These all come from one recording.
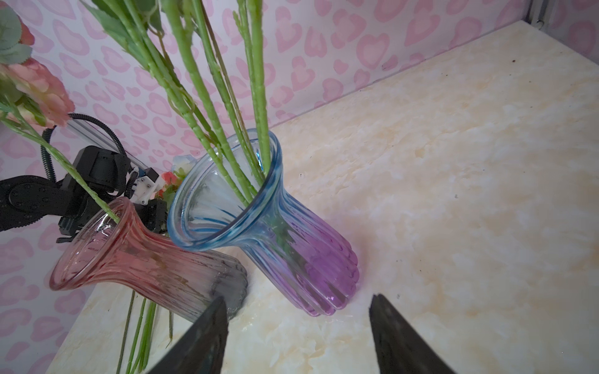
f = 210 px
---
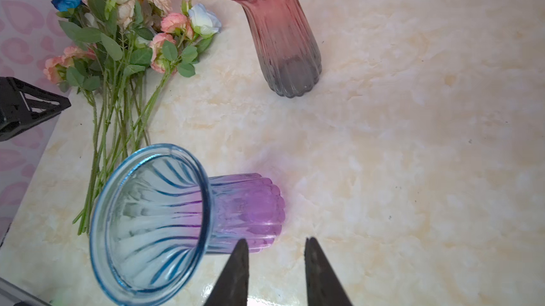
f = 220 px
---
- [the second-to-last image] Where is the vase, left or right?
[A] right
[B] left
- B
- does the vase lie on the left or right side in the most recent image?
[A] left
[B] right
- A
